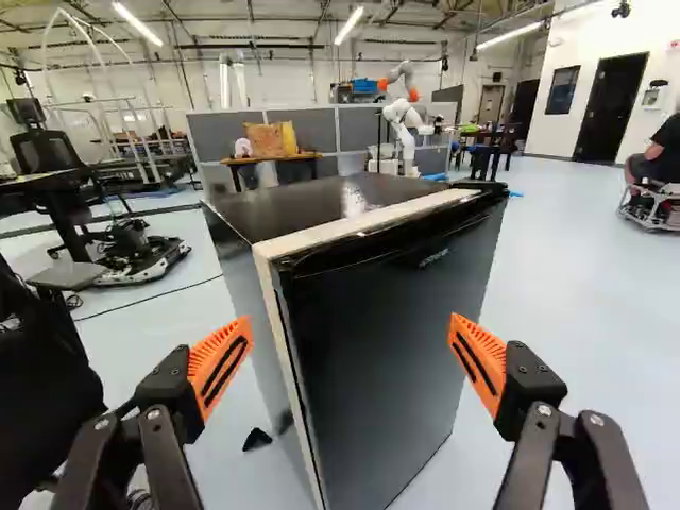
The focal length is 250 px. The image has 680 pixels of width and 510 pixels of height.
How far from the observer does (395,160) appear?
9.255 ft

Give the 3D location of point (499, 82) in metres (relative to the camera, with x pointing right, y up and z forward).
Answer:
(3.882, 4.795, 6.476)

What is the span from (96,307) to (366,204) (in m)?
2.092

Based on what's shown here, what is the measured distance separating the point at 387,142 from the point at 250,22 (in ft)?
16.059

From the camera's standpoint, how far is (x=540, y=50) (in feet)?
19.412

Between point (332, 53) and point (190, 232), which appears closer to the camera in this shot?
point (190, 232)

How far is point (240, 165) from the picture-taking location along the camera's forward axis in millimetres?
2660

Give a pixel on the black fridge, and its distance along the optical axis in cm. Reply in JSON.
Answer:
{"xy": [388, 362], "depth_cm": 39.5}

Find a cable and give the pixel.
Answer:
(163,294)

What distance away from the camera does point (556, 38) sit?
5454 mm

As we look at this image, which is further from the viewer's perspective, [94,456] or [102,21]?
[102,21]

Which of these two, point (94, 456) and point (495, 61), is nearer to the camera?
point (94, 456)

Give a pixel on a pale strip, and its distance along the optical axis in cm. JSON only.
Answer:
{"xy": [362, 222], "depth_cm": 33.6}

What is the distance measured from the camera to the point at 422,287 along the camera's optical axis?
1.250 ft

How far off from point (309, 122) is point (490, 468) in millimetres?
3251

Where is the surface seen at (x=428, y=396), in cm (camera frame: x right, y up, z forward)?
(17.5, -29.4, 56.9)

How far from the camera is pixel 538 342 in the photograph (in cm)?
121.2

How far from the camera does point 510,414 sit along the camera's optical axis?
0.114 metres

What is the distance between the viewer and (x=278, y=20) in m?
5.245

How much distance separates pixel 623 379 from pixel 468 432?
750mm
